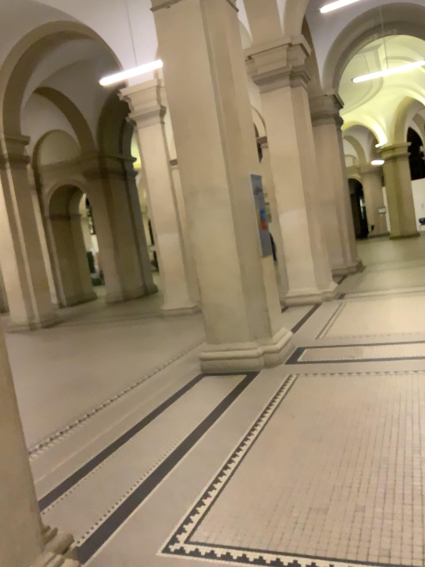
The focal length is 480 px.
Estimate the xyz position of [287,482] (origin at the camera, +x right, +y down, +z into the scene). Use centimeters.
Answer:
(43, 117, 270)

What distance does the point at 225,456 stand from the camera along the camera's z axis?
124 inches

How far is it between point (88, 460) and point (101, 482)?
413mm

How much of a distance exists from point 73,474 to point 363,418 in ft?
6.72

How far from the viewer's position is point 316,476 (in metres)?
2.73

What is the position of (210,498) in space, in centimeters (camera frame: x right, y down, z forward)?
(-1, 123, 265)

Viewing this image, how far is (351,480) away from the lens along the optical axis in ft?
8.60

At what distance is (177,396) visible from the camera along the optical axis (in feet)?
15.2

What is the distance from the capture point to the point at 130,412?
14.5ft

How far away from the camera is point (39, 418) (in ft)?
14.8

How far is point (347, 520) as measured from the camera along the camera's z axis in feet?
7.48

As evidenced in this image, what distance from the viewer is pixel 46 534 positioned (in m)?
2.11

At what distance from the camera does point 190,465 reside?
3094 millimetres

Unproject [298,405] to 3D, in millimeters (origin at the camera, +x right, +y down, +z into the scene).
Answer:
(703, 1030, 3828)

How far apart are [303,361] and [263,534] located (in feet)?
9.28
